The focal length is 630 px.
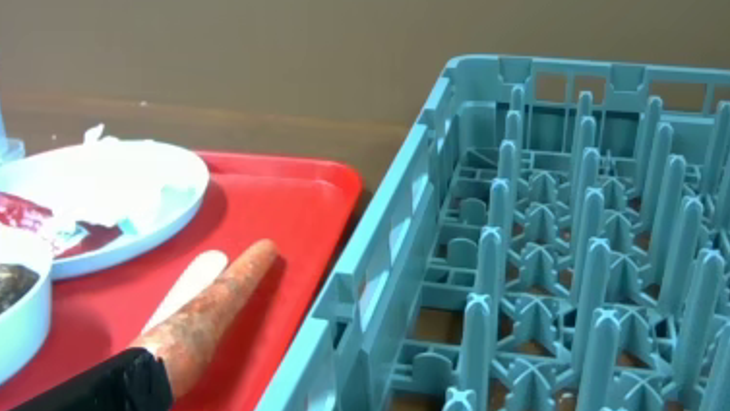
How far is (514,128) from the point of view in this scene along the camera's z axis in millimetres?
512

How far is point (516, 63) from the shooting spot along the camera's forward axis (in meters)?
0.51

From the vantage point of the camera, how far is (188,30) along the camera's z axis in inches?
26.35

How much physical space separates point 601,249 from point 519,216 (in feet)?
0.34

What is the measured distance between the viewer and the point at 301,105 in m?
0.67

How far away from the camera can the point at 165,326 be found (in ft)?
1.13

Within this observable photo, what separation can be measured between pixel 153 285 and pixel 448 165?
21.9 centimetres

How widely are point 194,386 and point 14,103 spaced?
535mm

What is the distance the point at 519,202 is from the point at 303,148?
0.775 feet

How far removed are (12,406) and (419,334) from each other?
21.1 cm

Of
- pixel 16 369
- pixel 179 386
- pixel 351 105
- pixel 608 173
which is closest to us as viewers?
pixel 179 386

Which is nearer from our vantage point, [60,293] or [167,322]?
[167,322]

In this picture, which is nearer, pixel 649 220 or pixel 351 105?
pixel 649 220

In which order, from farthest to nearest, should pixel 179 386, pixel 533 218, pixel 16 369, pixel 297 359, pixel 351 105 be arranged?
pixel 351 105, pixel 533 218, pixel 16 369, pixel 179 386, pixel 297 359

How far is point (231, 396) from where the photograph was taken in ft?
1.15

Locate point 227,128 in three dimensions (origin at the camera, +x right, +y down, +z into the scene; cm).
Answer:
(-13.6, -7.9, 66.3)

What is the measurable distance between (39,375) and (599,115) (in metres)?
0.43

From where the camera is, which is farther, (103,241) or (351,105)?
(351,105)

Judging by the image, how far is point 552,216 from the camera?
0.43 meters

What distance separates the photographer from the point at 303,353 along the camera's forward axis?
230 mm

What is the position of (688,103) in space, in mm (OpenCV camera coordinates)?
(272, -84, 489)

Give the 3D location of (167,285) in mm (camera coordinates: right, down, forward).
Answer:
(-124, 50, 434)

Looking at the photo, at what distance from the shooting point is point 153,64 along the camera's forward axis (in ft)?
2.31
